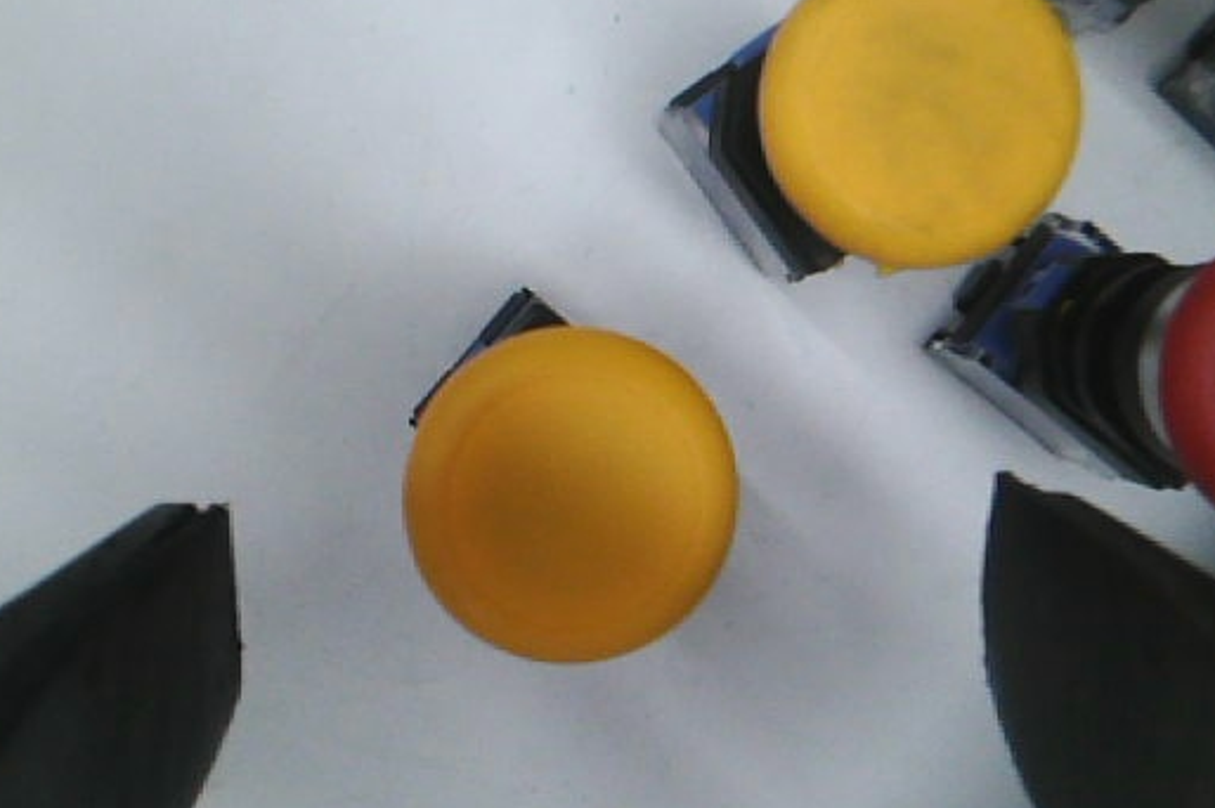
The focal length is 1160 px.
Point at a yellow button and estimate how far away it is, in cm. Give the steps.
Position in the image: (920, 86)
Edge pixels: (759, 107), (1079, 107)
Apparent size = 1079 − 759 = 320 px
True size ≈ 3.7 cm
Distance = focal length × true size ÷ apparent size = 1160 × 3.7 ÷ 320 = 13.4 cm
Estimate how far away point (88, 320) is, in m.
0.198
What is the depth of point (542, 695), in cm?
20.6
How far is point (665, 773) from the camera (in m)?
0.208
